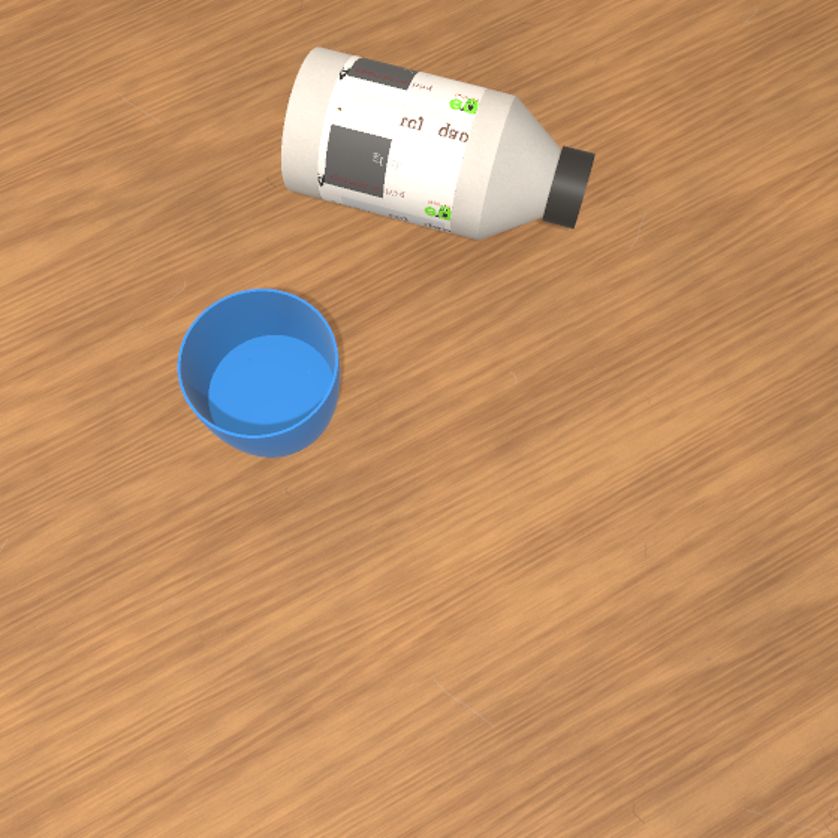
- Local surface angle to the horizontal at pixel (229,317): 87 degrees
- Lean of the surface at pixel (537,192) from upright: 33 degrees
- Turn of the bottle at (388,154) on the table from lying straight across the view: 17 degrees
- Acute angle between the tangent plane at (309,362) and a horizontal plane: 0 degrees
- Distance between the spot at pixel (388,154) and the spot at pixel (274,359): 9.1 cm
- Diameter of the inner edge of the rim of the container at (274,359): 5.6 cm
